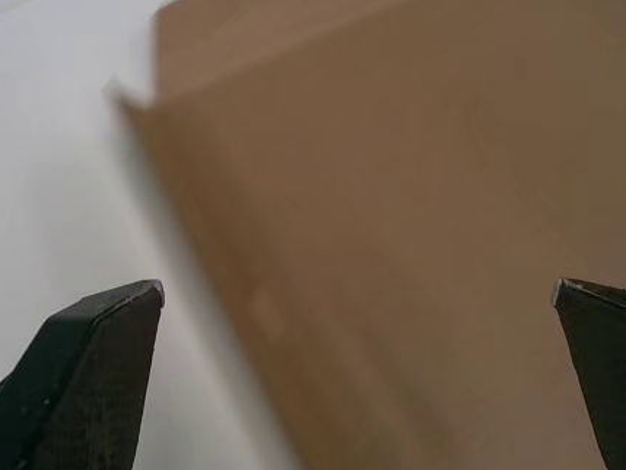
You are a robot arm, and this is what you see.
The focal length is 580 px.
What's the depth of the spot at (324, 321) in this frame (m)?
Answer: 0.192 meters
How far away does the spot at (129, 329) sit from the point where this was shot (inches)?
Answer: 3.2 inches
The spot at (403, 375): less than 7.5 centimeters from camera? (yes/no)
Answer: no
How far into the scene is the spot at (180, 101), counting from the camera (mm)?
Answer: 237 millimeters
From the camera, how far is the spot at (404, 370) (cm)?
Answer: 18.0 centimeters
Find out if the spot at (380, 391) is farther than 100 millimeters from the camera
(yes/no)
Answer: yes
